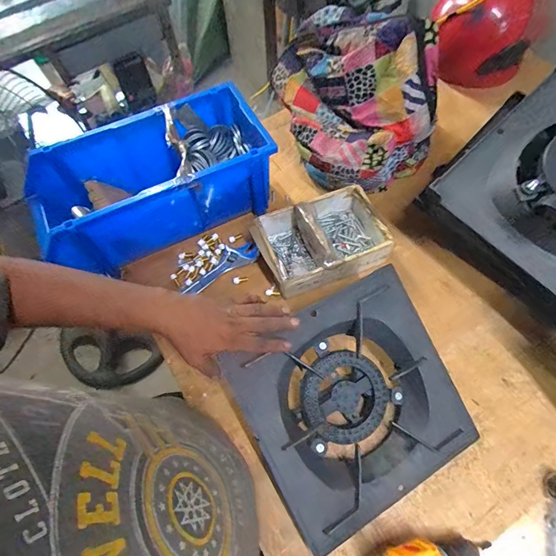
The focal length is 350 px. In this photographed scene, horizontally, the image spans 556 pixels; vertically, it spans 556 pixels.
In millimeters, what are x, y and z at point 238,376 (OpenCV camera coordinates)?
(-52, 130, 468)

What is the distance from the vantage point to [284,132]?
0.862m

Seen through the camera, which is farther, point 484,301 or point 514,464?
point 484,301

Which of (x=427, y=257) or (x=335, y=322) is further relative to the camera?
(x=427, y=257)

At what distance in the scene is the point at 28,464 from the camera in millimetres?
201

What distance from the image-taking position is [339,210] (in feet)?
2.444

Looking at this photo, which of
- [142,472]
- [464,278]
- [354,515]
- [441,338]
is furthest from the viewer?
[464,278]

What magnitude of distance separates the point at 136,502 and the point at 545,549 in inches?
22.12

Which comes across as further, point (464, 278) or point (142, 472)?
point (464, 278)

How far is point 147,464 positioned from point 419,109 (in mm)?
655

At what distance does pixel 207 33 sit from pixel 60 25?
1.226 m

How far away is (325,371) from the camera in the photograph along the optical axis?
20.90 inches

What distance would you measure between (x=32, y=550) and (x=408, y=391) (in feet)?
1.643

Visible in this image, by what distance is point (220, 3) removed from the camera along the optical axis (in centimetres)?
202.0

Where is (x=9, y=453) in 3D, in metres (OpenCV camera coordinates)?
(-0.150, 0.098, 0.198)

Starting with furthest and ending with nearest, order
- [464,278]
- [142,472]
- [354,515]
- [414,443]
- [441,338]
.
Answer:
[464,278]
[441,338]
[414,443]
[354,515]
[142,472]

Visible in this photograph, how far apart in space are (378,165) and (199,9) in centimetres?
196.8

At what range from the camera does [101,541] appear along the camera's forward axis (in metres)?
0.210

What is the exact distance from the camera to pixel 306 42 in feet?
2.347

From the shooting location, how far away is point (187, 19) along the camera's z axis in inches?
77.45

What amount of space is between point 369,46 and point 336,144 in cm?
17.0

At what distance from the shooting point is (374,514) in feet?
1.578

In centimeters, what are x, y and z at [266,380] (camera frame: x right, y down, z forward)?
(-1.6, 13.8, 47.2)
